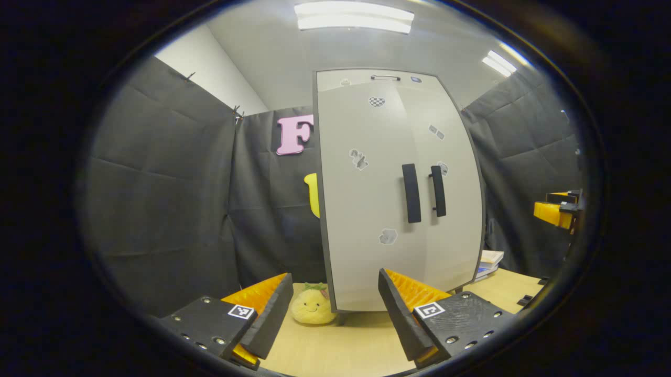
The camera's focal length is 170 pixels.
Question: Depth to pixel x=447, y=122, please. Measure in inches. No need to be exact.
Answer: 18 in

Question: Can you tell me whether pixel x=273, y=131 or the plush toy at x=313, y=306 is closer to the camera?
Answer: the plush toy at x=313, y=306

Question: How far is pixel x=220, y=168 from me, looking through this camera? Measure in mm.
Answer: 959 mm

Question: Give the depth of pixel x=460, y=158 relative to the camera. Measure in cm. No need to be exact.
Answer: 44 cm

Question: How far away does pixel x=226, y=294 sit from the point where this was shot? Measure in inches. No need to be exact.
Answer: 26 in

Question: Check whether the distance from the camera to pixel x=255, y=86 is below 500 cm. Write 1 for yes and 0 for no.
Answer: 1

